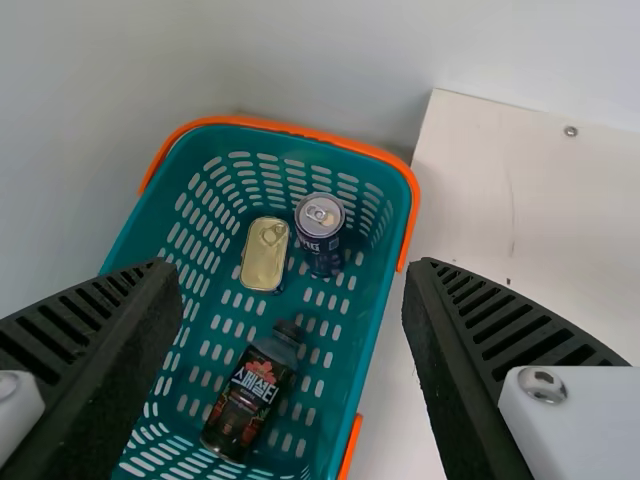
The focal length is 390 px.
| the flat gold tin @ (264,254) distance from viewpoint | 518 millimetres |
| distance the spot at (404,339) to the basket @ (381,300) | 78 millimetres |
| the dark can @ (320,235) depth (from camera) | 415 millimetres |
